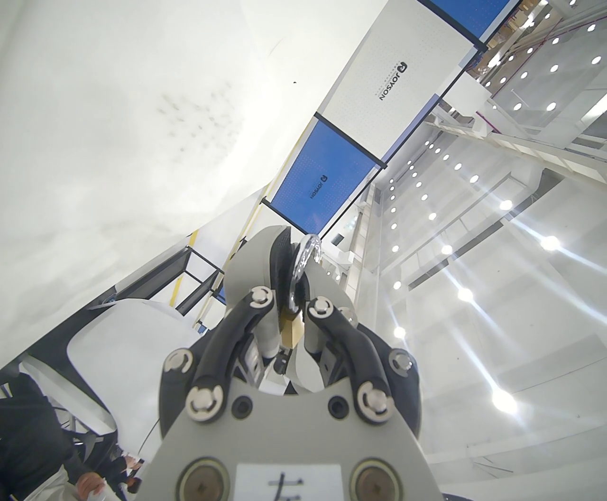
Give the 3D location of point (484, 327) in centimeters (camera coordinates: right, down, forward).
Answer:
(583.8, 230.3, 670.4)

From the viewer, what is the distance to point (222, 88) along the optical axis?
0.20m

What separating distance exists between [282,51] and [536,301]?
8999mm

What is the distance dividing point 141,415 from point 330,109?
3370mm

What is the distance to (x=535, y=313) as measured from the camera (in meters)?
5.83

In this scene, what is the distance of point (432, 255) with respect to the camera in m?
8.51

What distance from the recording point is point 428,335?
7667mm

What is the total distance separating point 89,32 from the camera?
0.09 metres

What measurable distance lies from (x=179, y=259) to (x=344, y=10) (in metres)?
2.47

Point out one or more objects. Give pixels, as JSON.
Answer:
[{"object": "brass padlock", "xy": [289, 329]}, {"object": "silver shackle", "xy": [303, 266]}]

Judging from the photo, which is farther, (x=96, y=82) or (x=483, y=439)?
(x=483, y=439)

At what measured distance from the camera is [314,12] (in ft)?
0.78

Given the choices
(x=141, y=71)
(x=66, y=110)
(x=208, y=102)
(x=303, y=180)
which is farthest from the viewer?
(x=303, y=180)

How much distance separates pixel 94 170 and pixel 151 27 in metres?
0.10

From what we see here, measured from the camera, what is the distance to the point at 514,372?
18.571ft

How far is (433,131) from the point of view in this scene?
981.8 centimetres

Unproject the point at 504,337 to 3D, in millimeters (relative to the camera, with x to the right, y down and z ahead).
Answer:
(6076, 2472, 6215)

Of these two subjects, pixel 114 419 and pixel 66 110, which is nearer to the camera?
pixel 66 110
